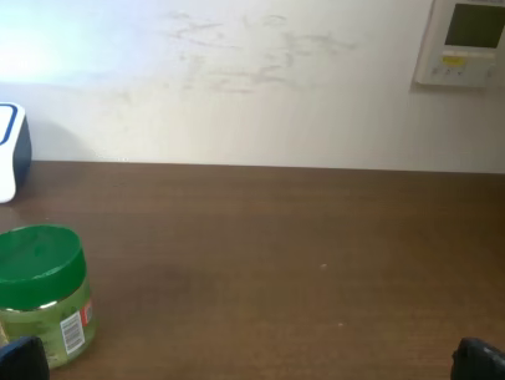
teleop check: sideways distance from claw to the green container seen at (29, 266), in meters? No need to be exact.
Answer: 0.14 meters left, more or less.
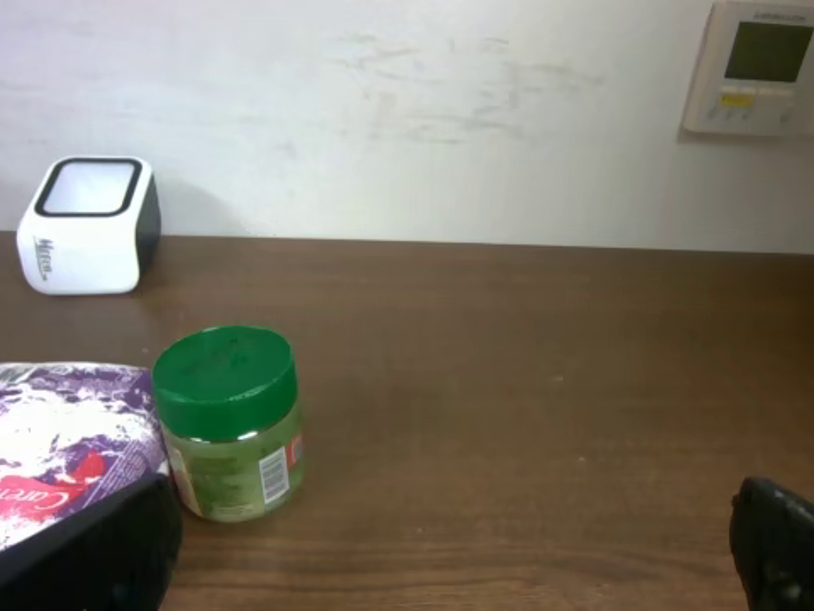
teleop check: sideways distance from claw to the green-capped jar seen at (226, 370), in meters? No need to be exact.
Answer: 0.11 meters left, more or less.
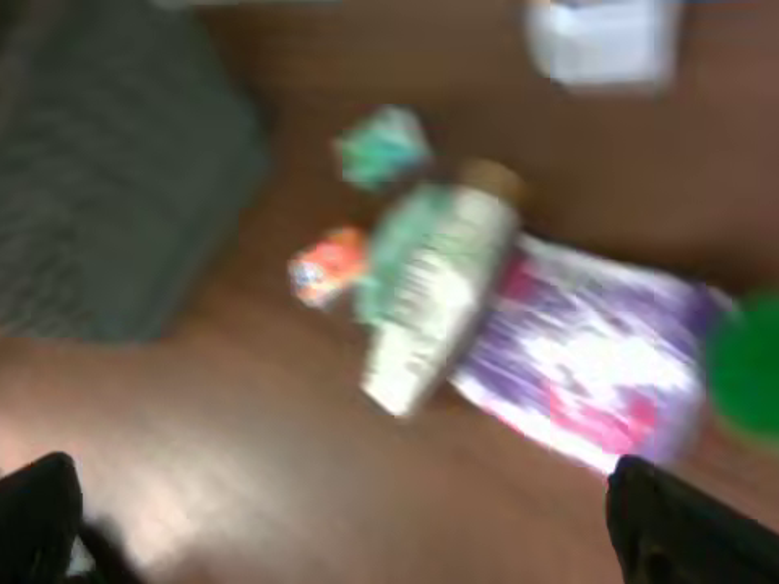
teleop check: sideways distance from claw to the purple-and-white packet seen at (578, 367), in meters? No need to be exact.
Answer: 0.14 meters right, more or less.
